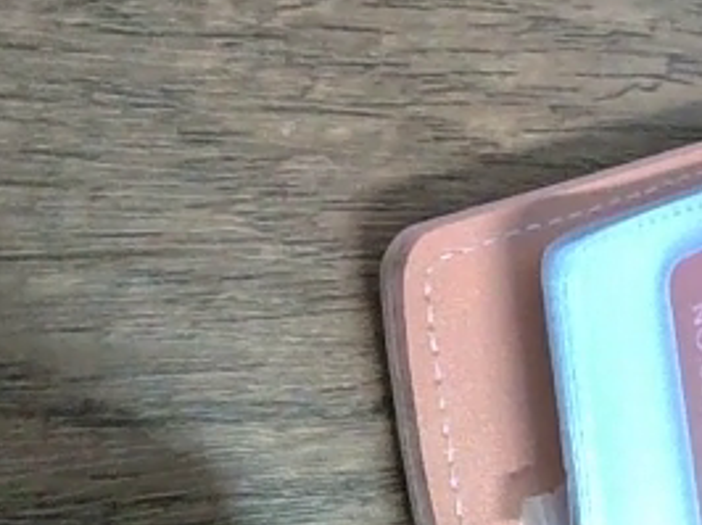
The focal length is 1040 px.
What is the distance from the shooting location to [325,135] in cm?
10.2

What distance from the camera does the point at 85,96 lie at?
0.286 ft

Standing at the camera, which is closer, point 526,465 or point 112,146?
point 112,146

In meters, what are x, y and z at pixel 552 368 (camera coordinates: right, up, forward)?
(0.021, -0.011, 0.110)

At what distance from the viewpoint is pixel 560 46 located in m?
0.120

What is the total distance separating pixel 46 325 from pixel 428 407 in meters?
0.041

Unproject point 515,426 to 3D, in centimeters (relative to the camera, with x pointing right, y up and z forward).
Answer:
(1.7, -1.7, 11.2)

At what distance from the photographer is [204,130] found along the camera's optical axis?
0.094 metres

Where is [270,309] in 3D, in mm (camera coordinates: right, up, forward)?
(-8, -5, 99)

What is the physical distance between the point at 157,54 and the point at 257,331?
28mm

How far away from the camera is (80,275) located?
0.088m

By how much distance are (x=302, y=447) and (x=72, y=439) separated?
24 mm

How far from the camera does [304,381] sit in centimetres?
10.2

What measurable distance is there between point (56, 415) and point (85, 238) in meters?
0.015

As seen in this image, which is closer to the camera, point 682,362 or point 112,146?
point 112,146

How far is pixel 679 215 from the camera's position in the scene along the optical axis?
0.384 feet

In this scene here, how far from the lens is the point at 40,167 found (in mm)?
85

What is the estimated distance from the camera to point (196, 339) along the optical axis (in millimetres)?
95

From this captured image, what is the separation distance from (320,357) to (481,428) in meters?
0.020

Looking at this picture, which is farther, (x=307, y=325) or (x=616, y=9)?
(x=616, y=9)
